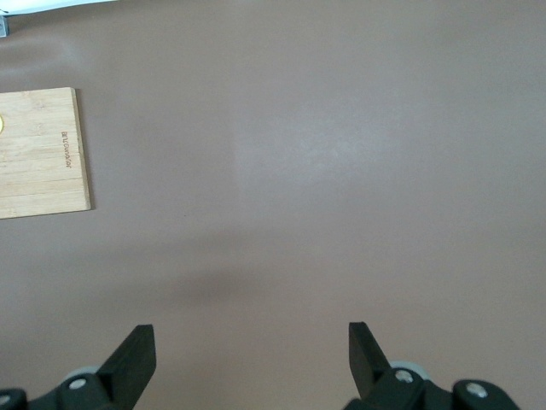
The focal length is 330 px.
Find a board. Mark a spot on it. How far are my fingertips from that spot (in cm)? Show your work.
Where the fingertips would meet: at (253, 326), depth ≈ 16.4 cm
Board: at (43, 160), depth ≈ 63.3 cm
Forward = object depth - fingertip depth = 63.3 - 16.4 = 46.9 cm
Right of the fingertips ≈ -43.8 cm
Down from the fingertips ≈ -14.9 cm
Straight-line distance = √(forward² + right² + down²) = √(46.9² + (-43.8)² + (-14.9)²) = 65.9 cm
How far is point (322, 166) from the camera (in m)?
0.66
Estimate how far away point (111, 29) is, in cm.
63.3
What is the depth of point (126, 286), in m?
0.67
